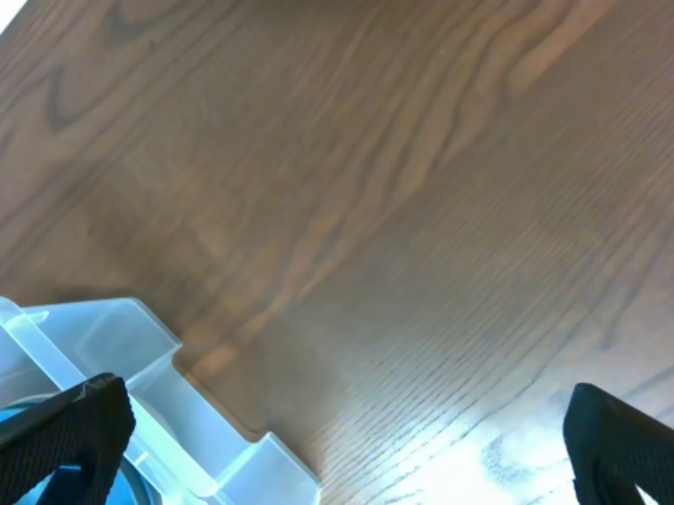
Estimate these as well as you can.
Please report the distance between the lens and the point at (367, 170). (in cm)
Its depth is about 35.2 cm.
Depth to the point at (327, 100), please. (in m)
The point at (327, 100) sits about 0.354 m away.
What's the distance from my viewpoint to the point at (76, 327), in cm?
32.7 cm.
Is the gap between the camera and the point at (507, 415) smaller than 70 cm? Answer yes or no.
Yes.
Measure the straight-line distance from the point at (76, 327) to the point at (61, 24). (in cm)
That's roughly 26.5 cm.
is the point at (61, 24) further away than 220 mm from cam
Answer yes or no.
Yes.
